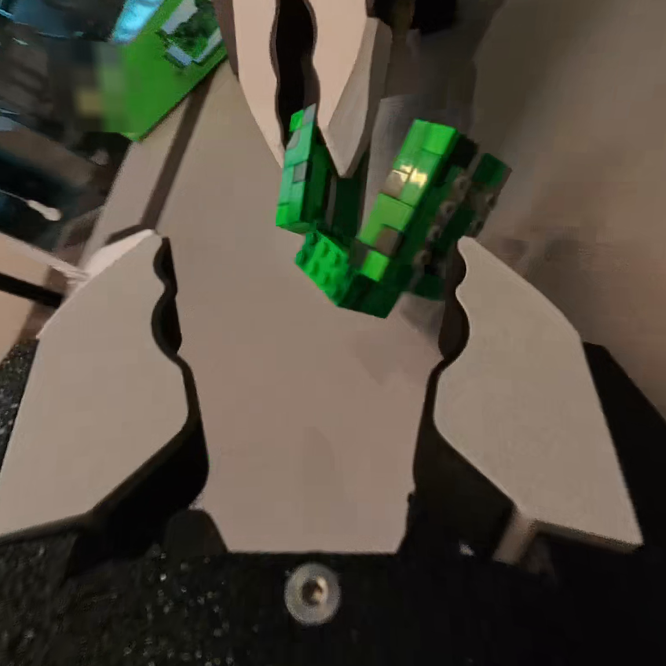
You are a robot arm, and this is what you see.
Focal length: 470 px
Distance of the surface at (355, 128) from the lens?
Options: 63.2 cm | 16.4 cm | 8.4 cm | 32.2 cm
16.4 cm
In this picture, how far from the camera is the surface at (591, 383)?
Options: 13.3 cm | 3.5 cm | 8.5 cm | 5.4 cm
8.5 cm
How far is the surface at (161, 18) from where the picture was taken?
Options: 107.4 cm | 65.5 cm | 39.9 cm
39.9 cm
Compute the norm of the vector from the surface at (52, 624) to the surface at (218, 328).
Options: 13.1 cm | 24.5 cm
24.5 cm
Length of the straight line joining the surface at (604, 1) and the surface at (161, 18)?
Options: 398.6 cm | 184.0 cm | 39.2 cm | 85.0 cm
39.2 cm
depth check: the surface at (52, 624) beyond the surface at (657, 153)?
Options: No | Yes
No
The surface at (591, 383) is how far from the surface at (657, 153)?
Options: 10.8 cm | 34.9 cm | 62.7 cm | 19.4 cm
10.8 cm
More than 15 cm between the camera and the surface at (218, 328)?
Options: Yes | No
Yes
